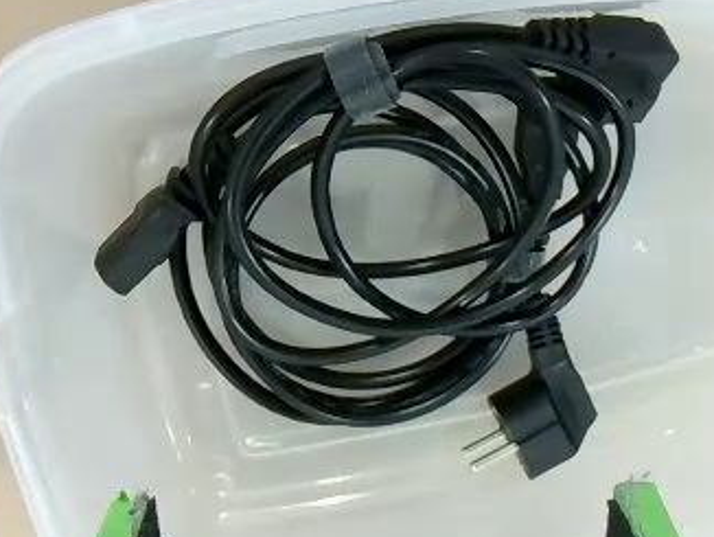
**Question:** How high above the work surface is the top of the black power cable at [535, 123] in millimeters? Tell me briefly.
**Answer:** Its top is 75 millimeters up.

